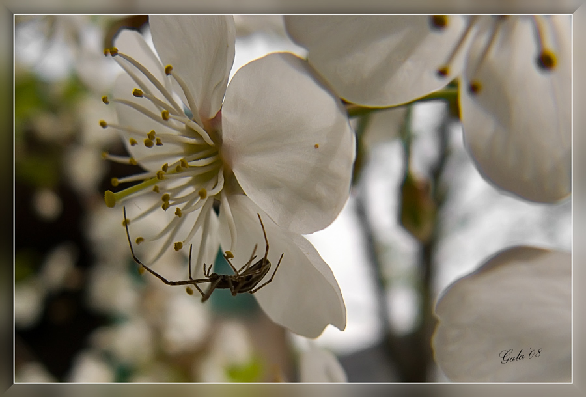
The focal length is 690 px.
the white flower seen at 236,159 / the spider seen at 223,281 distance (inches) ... 0.4
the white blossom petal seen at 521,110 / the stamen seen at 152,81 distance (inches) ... 1.1
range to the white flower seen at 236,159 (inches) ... 2.0
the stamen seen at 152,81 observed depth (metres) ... 0.052
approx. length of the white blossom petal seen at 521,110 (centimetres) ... 1.4
